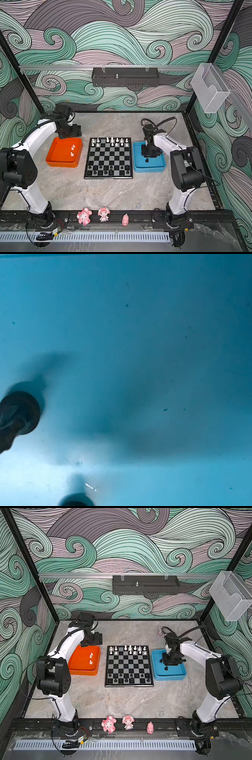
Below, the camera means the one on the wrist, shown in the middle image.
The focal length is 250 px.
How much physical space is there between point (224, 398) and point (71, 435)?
67 mm

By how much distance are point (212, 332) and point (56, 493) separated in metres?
0.096

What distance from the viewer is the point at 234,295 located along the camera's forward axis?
0.109m

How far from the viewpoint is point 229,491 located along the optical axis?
129 mm

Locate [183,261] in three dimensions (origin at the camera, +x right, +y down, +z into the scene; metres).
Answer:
(0.019, -0.040, 0.103)

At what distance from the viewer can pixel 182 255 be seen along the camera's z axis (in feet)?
0.336

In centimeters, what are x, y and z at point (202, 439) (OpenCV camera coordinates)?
(3.3, 2.6, 12.1)

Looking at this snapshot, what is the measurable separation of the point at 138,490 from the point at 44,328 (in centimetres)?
8.3

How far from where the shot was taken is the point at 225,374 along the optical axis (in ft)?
0.378

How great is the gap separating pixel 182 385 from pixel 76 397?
45 mm

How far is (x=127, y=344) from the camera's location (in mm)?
106

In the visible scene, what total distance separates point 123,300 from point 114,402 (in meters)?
0.038

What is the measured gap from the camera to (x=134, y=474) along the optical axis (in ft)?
0.394

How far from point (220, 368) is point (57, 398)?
6.8 centimetres

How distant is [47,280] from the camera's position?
0.314 ft

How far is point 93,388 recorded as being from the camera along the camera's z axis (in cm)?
10.8

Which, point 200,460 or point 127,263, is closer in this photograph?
point 127,263

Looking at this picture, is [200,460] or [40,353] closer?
[40,353]

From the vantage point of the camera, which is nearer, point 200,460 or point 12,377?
point 12,377

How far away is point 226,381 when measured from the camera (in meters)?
0.116

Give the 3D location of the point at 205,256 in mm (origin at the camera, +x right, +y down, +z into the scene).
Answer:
(27, -41, 104)
